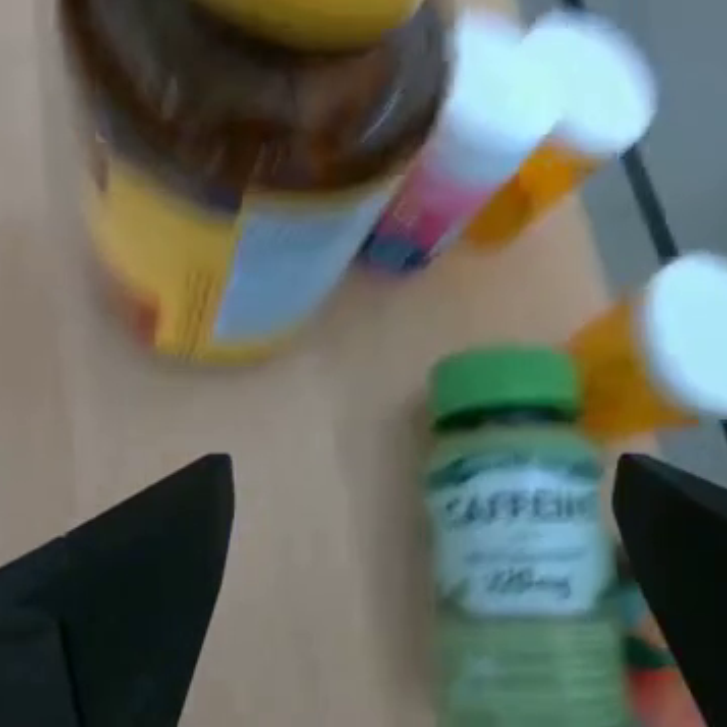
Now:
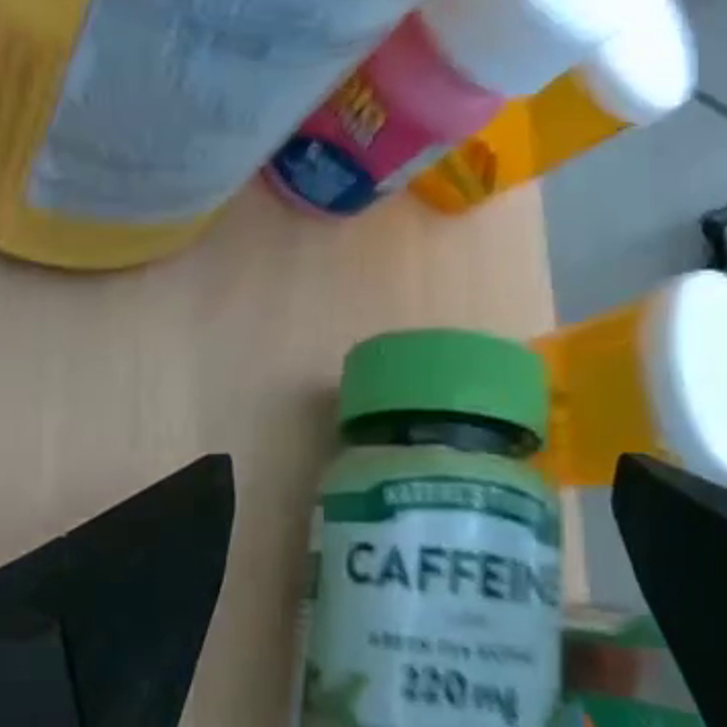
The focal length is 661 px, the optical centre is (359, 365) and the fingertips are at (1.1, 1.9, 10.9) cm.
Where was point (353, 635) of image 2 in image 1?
[454, 558]
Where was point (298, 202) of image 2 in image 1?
[379, 274]
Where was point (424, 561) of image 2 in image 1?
[493, 503]
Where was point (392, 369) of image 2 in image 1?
[457, 382]
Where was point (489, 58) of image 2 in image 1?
[472, 168]
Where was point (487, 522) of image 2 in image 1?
[536, 471]
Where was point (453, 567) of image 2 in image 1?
[514, 504]
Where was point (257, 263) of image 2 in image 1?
[360, 324]
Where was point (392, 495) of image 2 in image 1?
[468, 465]
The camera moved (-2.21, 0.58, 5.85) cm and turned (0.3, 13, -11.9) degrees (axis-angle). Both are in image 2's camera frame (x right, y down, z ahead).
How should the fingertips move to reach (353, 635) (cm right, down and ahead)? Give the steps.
In image 1: (454, 558)
Lens distortion: small
Corrected for the turn = (454, 558) rotated by (-0.3, -13, 11.9) degrees = (262, 562)
Parallax in x = 262 - 353 = -91 px
Pixels from centre = 262 - 359 = -97 px
Depth = (focal length * move right - pixels from centre * move ahead) / parallax = (661 * (-2.21) - (-97) * 5.85) / (-91) = (-1460.81 - (-567.45)) / (-91) = -893.36 / (-91) = 9.8 cm
Right of the camera = (x - centre x) * depth / focal length = (353 - 359) * 9.8 / 661 = -0.1 cm
Down from the camera = (y - centre y) * depth / focal length = (635 - 365) * 9.8 / 661 = 4.0 cm
From the fingertips = (right, down, depth) - fingertips = (-0.1, 4.0, 9.8) - (1.1, 1.9, 10.9) = (-1.2, 2.1, -1.1) cm
If I closed now, would that point be between the fingertips? maybe
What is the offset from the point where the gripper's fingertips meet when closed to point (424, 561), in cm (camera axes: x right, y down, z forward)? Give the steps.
In image 1: (493, 503)
Lens distortion: small
Corrected for the turn = (493, 503) rotated by (-0.3, -13, 11.9) degrees = (311, 513)
Parallax in x = 311 - 424 = -113 px
Pixels from centre = 311 - 359 = -48 px
Depth = (focal length * move right - pixels from centre * move ahead) / parallax = (661 * (-2.21) - (-48) * 5.85) / (-113) = (-1460.81 - (-280.8)) / (-113) = -1180.01 / (-113) = 10.4 cm
Right of the camera = (x - centre x) * depth / focal length = (424 - 359) * 10.4 / 661 = 1.0 cm
Down from the camera = (y - centre y) * depth / focal length = (561 - 365) * 10.4 / 661 = 3.1 cm
From the fingertips = (right, down, depth) - fingertips = (1.0, 3.1, 10.4) - (1.1, 1.9, 10.9) = (-0.1, 1.2, -0.5) cm
If I closed now, would that point be between the fingertips? yes
